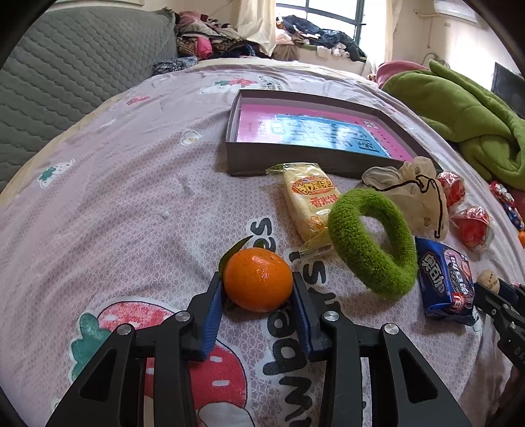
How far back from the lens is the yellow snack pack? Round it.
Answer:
0.14m
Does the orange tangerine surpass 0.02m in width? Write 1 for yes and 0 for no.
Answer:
1
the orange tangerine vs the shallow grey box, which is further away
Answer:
the shallow grey box
